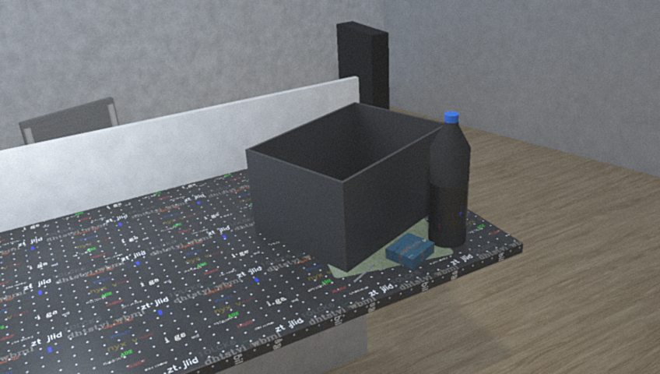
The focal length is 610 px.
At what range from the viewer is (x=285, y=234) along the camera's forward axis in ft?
4.72

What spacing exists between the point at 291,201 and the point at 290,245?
126 millimetres

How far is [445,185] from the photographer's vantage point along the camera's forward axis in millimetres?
1331

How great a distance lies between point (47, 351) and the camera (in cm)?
116.1

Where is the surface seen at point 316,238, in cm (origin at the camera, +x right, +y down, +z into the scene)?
(-3.0, 11.4, 136.4)

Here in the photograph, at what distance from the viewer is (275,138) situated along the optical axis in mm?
1477

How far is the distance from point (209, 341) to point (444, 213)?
0.57m

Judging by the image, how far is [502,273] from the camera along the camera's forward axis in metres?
2.86

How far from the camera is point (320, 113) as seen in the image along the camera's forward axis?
1.91 metres

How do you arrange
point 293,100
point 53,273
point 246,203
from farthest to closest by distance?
point 293,100 → point 246,203 → point 53,273

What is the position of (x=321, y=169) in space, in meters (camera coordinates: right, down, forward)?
(-0.024, -0.047, 1.638)

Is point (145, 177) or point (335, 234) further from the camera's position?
point (145, 177)

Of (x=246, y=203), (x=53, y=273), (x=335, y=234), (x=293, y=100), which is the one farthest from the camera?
(x=293, y=100)

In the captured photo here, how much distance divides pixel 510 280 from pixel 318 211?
1753 millimetres

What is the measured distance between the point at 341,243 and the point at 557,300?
1.70 m

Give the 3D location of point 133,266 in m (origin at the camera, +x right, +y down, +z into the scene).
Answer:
(-0.454, 0.182, 1.407)

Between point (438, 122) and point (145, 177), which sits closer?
point (438, 122)

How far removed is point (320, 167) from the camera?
1.63 metres

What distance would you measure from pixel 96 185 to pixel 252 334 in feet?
2.44

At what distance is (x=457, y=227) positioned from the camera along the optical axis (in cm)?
137.9

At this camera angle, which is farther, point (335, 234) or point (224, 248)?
point (224, 248)

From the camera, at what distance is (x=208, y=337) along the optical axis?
3.837 ft

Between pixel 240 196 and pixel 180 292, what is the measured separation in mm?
440
